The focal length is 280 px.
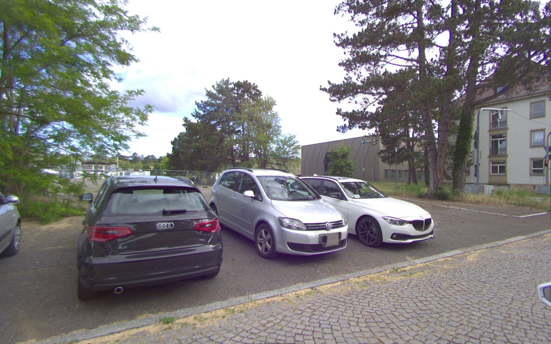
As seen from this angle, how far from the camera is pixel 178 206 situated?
3.48m

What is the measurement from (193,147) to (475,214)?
1653 inches

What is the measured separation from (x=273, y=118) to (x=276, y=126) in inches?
91.4

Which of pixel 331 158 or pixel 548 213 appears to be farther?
pixel 331 158

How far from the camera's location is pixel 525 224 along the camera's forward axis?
9216 millimetres

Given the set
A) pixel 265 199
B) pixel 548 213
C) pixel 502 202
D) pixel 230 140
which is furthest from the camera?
pixel 230 140

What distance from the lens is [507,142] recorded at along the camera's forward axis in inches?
1503

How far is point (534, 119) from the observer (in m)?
35.7

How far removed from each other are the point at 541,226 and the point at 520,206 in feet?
17.6

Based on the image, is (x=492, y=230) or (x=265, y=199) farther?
(x=492, y=230)

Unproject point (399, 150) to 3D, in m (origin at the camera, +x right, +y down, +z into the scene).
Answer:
(17.90, -3.30, 41.66)

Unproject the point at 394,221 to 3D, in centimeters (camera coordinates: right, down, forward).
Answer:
(242, 95, 585)

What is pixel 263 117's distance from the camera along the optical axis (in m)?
43.1

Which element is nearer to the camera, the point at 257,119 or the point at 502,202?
the point at 502,202

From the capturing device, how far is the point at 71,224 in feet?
22.2

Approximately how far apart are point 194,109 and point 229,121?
664 centimetres

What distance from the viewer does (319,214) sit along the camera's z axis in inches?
203

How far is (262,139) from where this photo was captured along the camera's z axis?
49890 mm

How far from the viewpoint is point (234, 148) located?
160 ft

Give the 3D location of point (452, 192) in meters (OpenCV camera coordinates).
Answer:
(11.30, 1.14, 18.20)

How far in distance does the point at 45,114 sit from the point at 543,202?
65.4 ft

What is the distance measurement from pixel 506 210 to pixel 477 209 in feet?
3.91

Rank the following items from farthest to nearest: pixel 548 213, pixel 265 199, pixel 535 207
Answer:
pixel 535 207 → pixel 548 213 → pixel 265 199
